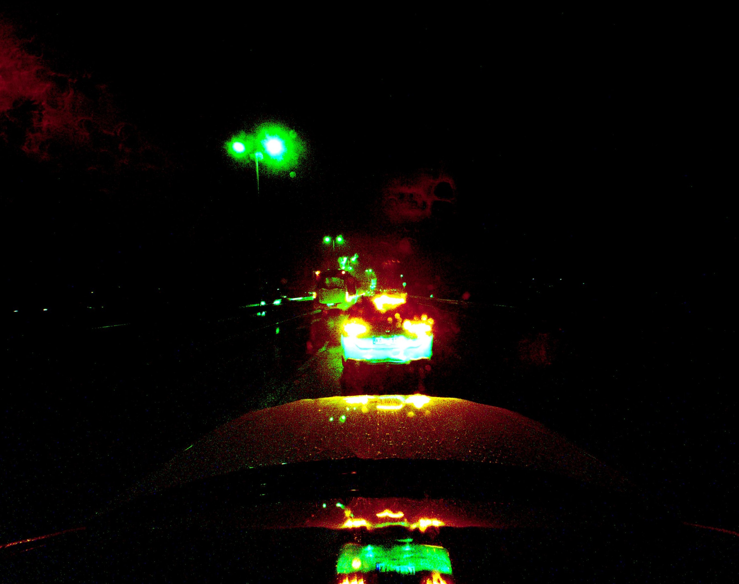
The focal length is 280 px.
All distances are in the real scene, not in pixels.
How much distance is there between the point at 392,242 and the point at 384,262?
0.37 metres

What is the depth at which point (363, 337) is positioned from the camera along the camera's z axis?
15.7 feet

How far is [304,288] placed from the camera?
6902 centimetres

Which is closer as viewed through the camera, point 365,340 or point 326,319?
point 365,340

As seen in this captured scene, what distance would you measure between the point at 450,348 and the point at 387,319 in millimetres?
3181

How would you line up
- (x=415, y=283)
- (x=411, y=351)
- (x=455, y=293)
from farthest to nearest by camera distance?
(x=415, y=283) > (x=455, y=293) > (x=411, y=351)

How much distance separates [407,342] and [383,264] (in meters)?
1.40

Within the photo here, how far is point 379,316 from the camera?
487 centimetres

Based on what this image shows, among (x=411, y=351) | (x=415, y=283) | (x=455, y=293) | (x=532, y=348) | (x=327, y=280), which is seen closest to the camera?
(x=411, y=351)

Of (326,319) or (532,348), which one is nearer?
(532,348)

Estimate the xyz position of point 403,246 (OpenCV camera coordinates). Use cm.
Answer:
(51, -78, 493)

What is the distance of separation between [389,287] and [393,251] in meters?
0.63

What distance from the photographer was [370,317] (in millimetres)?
4859

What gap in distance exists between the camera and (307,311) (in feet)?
72.1

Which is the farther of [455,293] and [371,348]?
[455,293]

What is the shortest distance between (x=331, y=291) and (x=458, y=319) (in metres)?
8.70

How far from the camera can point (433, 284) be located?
47.9 metres

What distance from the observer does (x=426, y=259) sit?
49207mm

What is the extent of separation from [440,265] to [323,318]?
76.8ft

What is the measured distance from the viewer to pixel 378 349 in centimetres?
475

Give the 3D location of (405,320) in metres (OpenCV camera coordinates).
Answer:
(0.54, 0.52, 4.82)

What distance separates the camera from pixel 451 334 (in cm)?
963

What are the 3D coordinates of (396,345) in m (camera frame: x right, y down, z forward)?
(0.37, 0.93, 4.74)
